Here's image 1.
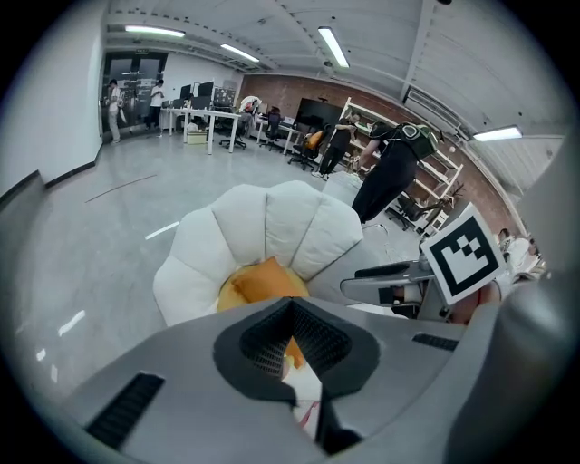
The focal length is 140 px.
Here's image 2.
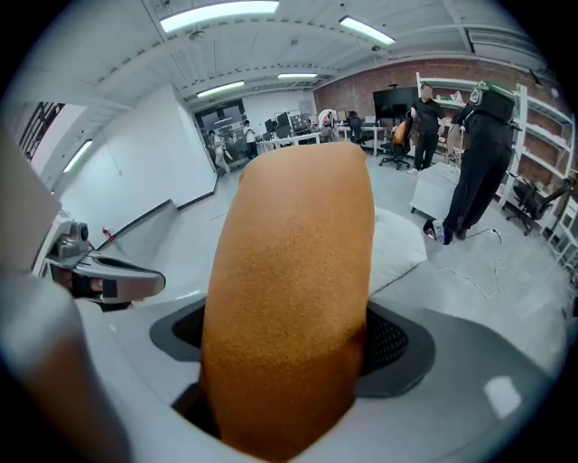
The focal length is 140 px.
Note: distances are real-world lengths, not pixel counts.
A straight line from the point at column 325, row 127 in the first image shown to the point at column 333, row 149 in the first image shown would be 0.62m long.
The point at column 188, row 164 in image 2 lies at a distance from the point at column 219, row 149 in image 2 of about 1.74m.
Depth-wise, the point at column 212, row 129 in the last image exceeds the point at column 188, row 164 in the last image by 1.17m.
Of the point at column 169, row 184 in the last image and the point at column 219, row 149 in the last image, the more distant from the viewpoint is the point at column 219, row 149 in the last image.
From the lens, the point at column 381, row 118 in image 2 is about 2.50m away.
